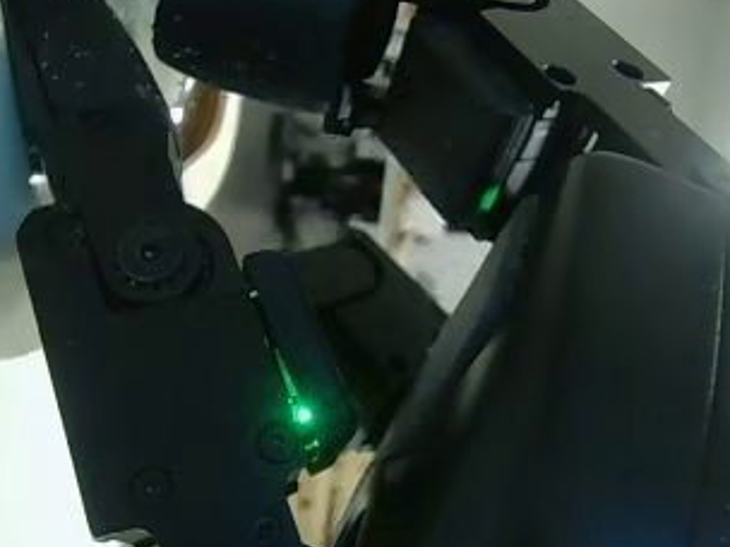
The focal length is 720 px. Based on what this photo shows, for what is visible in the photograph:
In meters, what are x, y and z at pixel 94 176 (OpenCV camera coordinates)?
(-0.031, -0.011, 0.083)

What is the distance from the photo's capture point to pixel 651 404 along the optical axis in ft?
0.200

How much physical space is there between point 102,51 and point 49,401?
388 mm

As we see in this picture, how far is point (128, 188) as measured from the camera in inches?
3.25

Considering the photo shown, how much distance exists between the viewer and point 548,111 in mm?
95

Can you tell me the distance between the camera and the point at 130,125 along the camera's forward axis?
0.282 feet

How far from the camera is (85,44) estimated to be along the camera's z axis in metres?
0.090

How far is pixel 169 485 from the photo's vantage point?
72 millimetres

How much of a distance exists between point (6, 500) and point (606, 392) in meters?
0.414

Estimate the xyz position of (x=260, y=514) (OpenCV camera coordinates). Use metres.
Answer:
(-0.011, 0.024, 0.071)

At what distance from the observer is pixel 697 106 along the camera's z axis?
4457mm

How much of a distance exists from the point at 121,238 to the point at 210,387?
20 mm

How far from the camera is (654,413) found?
2.39 inches

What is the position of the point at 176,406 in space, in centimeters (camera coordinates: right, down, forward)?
(-2.0, 1.4, 7.4)

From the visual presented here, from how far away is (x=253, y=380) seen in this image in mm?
76
